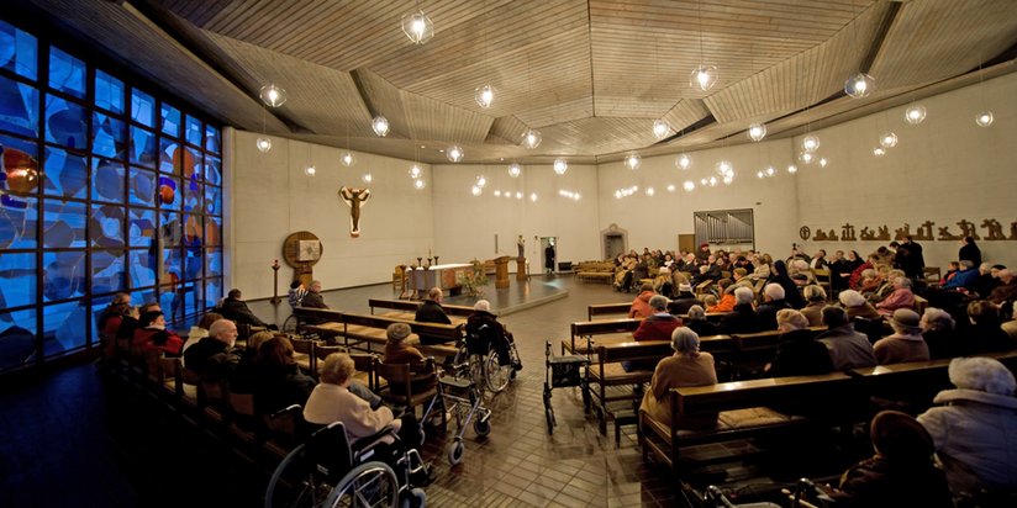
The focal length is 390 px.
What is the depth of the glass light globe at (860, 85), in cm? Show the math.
Opposite edges: (844, 86), (872, 86)
Real size: about 31.7 cm
Size in pixels = 872 - 844 = 28 px
Distance = focal length * real size / size in pixels = 390 * 31.7 / 28 = 441.5 cm
